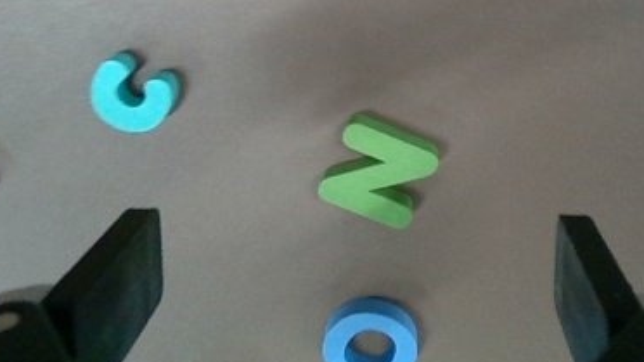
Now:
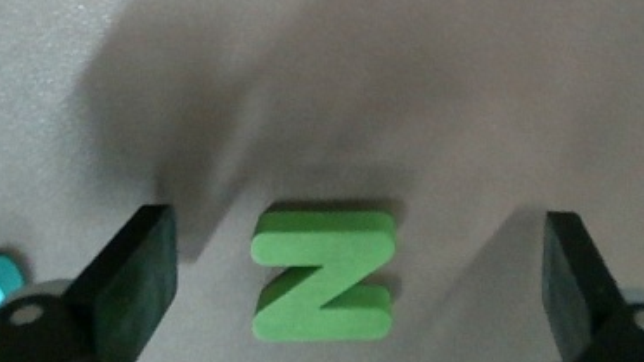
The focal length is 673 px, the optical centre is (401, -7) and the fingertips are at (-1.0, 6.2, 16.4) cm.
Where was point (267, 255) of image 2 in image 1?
[353, 141]
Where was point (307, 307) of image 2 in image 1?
[361, 186]
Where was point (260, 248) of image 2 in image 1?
[350, 134]
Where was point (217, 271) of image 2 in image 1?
[309, 140]
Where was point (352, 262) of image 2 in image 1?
[405, 167]
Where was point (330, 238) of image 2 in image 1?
[397, 145]
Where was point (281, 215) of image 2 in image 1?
[369, 118]
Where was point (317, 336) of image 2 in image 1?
[358, 210]
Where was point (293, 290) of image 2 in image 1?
[357, 171]
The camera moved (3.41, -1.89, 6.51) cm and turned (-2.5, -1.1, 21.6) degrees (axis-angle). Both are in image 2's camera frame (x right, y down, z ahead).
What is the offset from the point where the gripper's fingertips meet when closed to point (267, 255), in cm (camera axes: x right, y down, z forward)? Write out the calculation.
Match in image 1: (353, 141)
Lens distortion: small
With the camera's turn undone = (353, 141) rotated by (2.5, 1.1, -21.6) degrees = (418, 116)
Shift in x = 418 − 267 = 151 px
Pixels from centre = 418 − 401 = 17 px
Depth = (focal length × move right − pixels from centre × move ahead) / shift = (673 × 3.41 − 17 × 6.51) / 151 = (2294.93 − 110.67) / 151 = 2184.26 / 151 = 14.5 cm
Right of the camera = (x − centre x) × depth / focal length = (267 − 401) × 14.5 / 673 = -2.9 cm
Down from the camera = (y − centre y) × depth / focal length = (255 − (-7)) × 14.5 / 673 = 5.6 cm
From the fingertips = (right, down, depth) − fingertips = (-2.9, 5.6, 14.5) − (-1.0, 6.2, 16.4) = (-1.9, -0.6, -1.9) cm
Between the fingers? yes
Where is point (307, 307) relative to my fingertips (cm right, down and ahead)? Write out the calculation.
Match in image 1: (361, 186)
Lens distortion: small
With the camera's turn undone = (361, 186) rotated by (2.5, 1.1, -21.6) degrees = (442, 154)
Shift in y = 154 − 307 = -153 px
Pixels from centre = 154 − (-7) = 161 px
Depth = (focal length × move down − pixels from centre × move ahead) / shift = (673 × (-1.89) − 161 × 6.51) / (-153) = (-1271.97 − 1048.11) / (-153) = -2320.08 / (-153) = 15.2 cm
Right of the camera = (x − centre x) × depth / focal length = (307 − 401) × 15.2 / 673 = -2.1 cm
Down from the camera = (y − centre y) × depth / focal length = (307 − (-7)) × 15.2 / 673 = 7.1 cm
From the fingertips = (right, down, depth) − fingertips = (-2.1, 7.1, 15.2) − (-1.0, 6.2, 16.4) = (-1.1, 0.9, -1.2) cm
Between the fingers? yes
